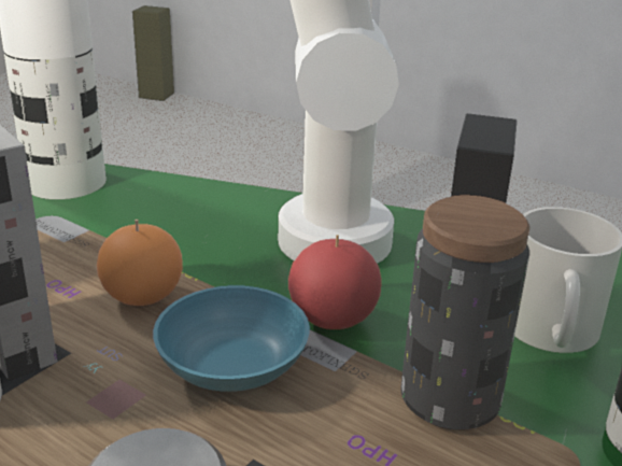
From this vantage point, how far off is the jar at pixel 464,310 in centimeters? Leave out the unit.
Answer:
48.4
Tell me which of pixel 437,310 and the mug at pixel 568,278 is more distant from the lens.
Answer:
mug at pixel 568,278
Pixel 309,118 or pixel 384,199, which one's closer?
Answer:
pixel 309,118
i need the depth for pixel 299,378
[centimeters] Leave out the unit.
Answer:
58.3
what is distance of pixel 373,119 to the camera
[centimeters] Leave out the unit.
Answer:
65.2
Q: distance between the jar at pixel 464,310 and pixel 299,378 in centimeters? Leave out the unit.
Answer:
15.7
